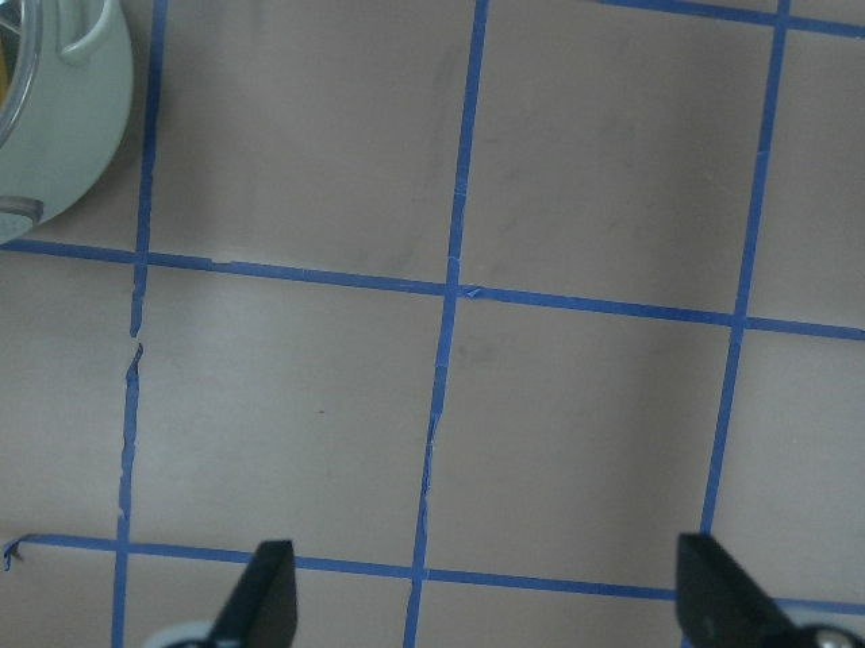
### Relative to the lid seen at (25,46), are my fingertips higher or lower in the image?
lower

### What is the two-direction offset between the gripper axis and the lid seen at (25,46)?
left: 0.239m; up: 0.192m

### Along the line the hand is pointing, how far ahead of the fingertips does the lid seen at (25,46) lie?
around 0.200m

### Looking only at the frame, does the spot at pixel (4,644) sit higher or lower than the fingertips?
lower

